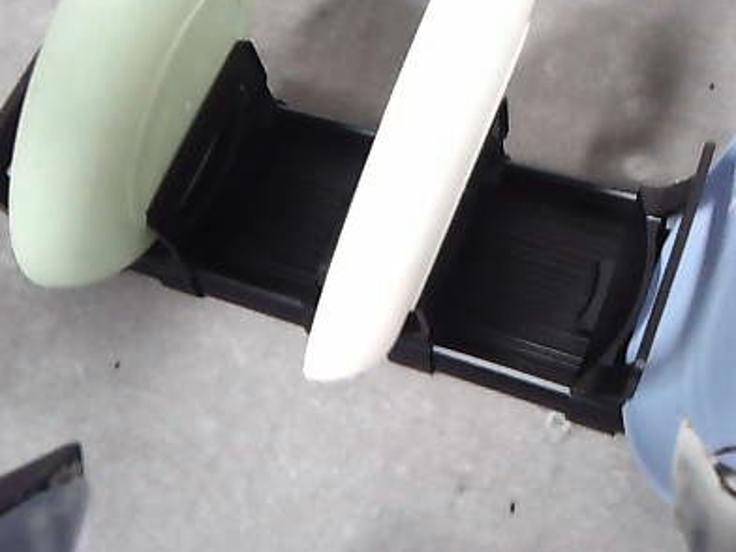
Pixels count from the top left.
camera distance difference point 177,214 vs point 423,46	16 centimetres
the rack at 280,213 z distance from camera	45 centimetres
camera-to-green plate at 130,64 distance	31 centimetres
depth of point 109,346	45 centimetres
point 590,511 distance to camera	37 centimetres
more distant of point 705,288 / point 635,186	point 635,186
